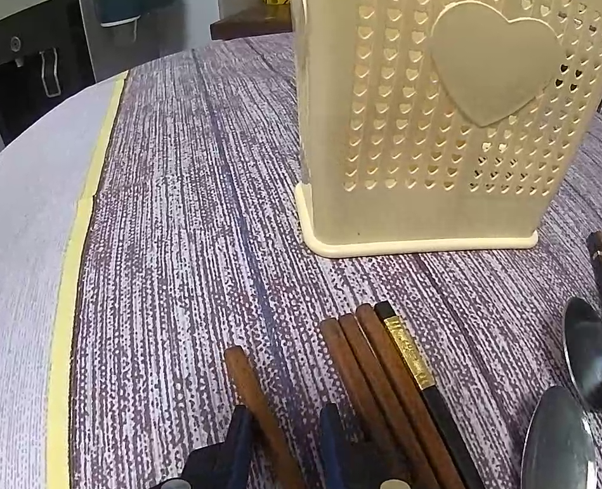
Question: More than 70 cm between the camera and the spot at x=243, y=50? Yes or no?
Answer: no

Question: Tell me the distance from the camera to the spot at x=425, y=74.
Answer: 12.0 cm

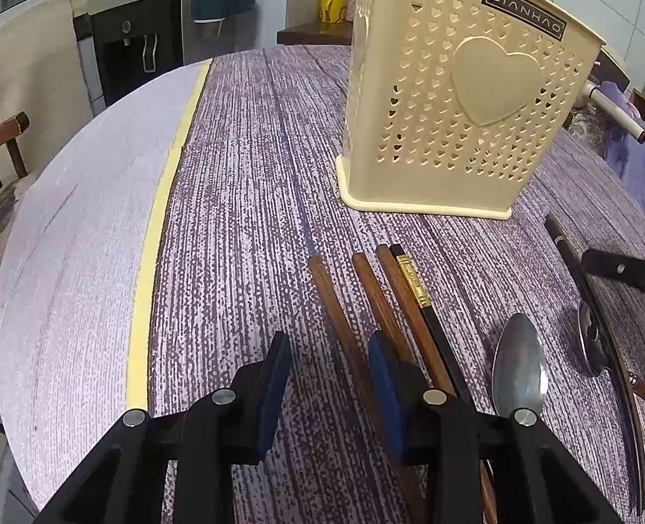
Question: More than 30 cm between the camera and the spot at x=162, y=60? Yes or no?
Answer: yes

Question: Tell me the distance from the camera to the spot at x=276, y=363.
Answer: 9.6 cm

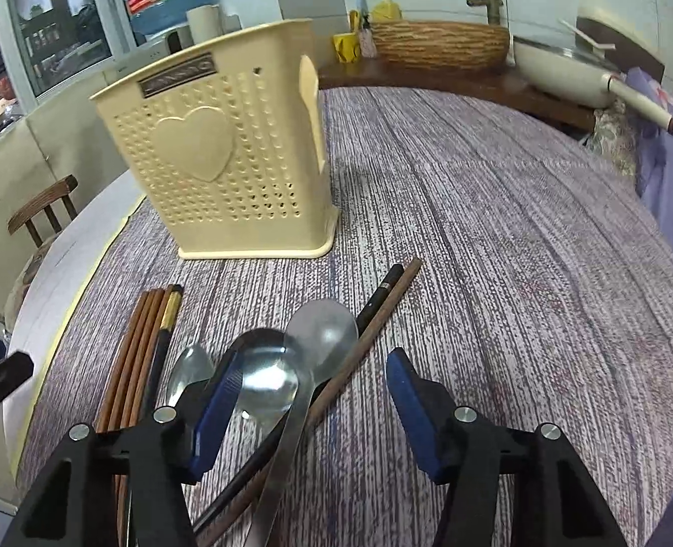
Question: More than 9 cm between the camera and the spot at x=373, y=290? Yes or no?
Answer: yes

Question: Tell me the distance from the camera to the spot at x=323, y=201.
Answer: 20.4 cm

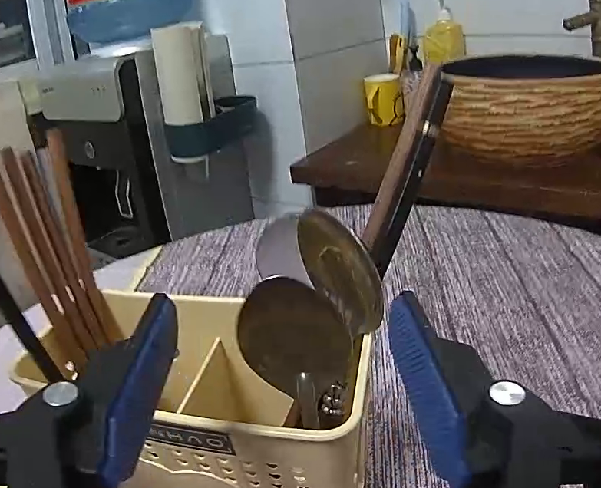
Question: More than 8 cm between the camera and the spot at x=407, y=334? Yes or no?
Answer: yes

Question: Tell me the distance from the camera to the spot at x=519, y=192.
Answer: 62.0 cm

